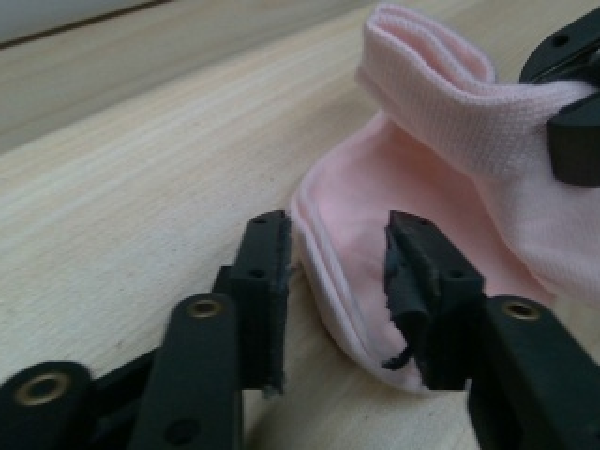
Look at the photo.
- Depth reading at the surface at (x=203, y=246)?
Options: 3 inches | 13 inches | 5 inches | 8 inches
- 5 inches
- how much further back is the surface at (x=374, y=128) compared to the surface at (x=64, y=413)
Options: 3 inches | 6 inches
- 3 inches
- What's the camera's distance to the surface at (x=385, y=330)?
Options: 6 inches | 4 inches
- 4 inches
- Is the surface at (x=398, y=231) more than 7.6 inches from where the picture was taken?
Options: Yes | No
- No
- Compute the depth of the surface at (x=471, y=225) in camera coordinates.
Options: 2 inches | 5 inches
- 5 inches
- Find the distance between the surface at (x=149, y=321) and the camera.
Options: 4 inches | 2 inches
- 4 inches
- distance the surface at (x=471, y=225) and the surface at (x=64, y=413)
Options: 10 inches | 4 inches | 3 inches | 7 inches
- 4 inches
- Distance between the surface at (x=385, y=330) and the surface at (x=374, y=128) please
Options: 3 inches | 5 inches
- 3 inches
